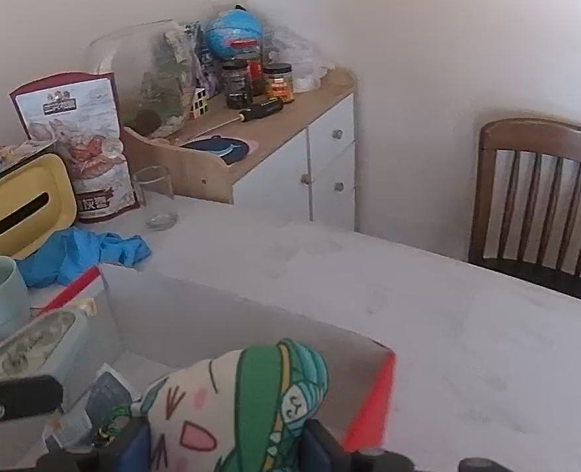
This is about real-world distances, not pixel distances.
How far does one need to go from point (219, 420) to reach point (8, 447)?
0.321m

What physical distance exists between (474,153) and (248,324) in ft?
3.103

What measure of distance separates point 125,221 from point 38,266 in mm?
169

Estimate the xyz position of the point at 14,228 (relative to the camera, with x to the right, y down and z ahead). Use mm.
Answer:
(-362, -20, 582)

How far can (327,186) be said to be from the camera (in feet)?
3.695

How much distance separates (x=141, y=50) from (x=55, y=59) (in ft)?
0.532

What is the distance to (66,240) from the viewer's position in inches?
23.05

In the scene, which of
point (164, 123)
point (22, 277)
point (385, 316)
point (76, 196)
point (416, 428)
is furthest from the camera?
point (164, 123)

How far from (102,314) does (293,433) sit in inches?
14.25

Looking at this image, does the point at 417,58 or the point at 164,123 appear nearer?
the point at 164,123

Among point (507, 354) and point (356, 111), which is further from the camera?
point (356, 111)

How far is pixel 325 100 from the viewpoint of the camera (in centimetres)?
107.3

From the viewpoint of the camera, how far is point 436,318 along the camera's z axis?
1.635 feet

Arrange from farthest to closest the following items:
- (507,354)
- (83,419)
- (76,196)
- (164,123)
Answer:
(164,123)
(76,196)
(507,354)
(83,419)

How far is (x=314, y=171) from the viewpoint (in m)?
1.045

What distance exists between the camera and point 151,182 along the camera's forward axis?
0.639 m

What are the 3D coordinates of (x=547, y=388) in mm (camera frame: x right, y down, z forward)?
(250, 133, 408)

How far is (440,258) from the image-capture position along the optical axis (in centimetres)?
58.5

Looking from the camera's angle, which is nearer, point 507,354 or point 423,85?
point 507,354

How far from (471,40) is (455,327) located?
0.790 metres

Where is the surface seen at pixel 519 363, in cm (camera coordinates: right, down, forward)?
(22.9, 11.5, 43.7)

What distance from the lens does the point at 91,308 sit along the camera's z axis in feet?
1.365

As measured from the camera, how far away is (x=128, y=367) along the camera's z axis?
45.4 cm
